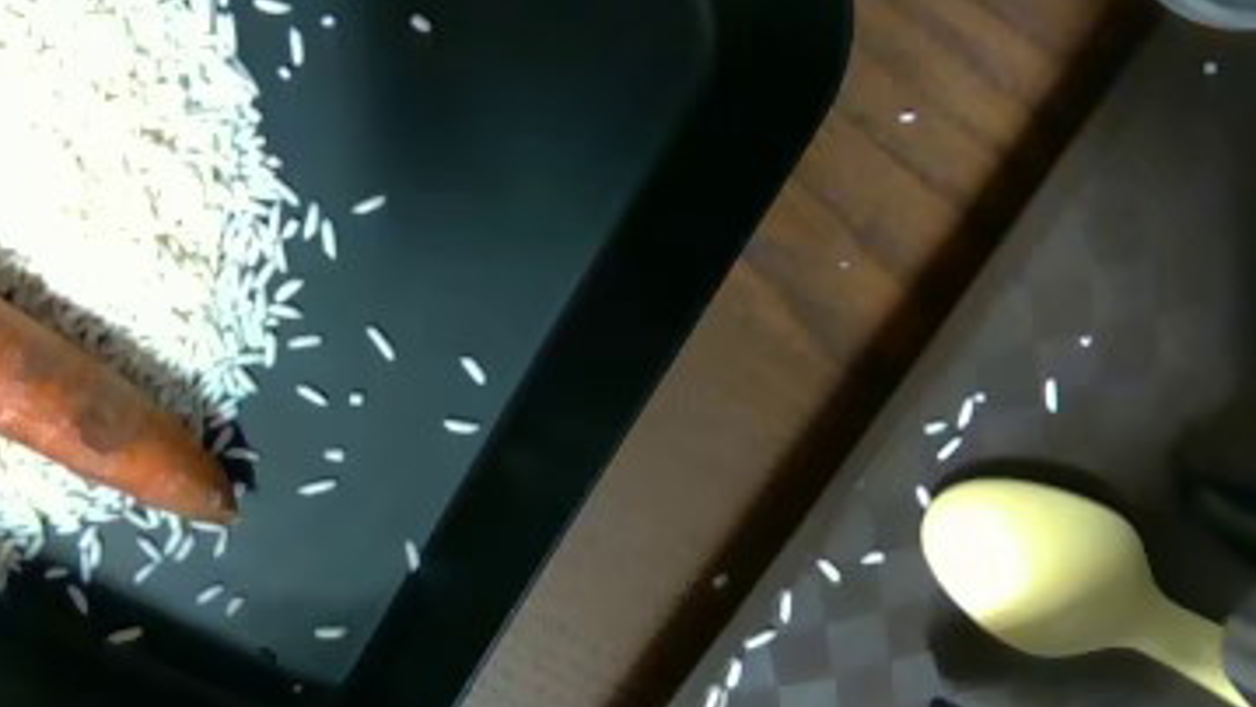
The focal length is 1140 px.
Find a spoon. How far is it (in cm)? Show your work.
Location: (1037, 554)
Edges: (1077, 651), (1114, 513)
Apparent span = √((1114 − 1077)² + (651 − 513)²) = 143 px
Physical span ≈ 3.1 cm
Distance = focal length × physical span ÷ apparent span = 1140 × 3.1 ÷ 143 = 24.7 cm
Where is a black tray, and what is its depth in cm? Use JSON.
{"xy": [579, 131], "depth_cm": 20.5}
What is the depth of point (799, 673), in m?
0.241
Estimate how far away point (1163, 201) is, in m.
0.217
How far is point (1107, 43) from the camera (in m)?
0.211
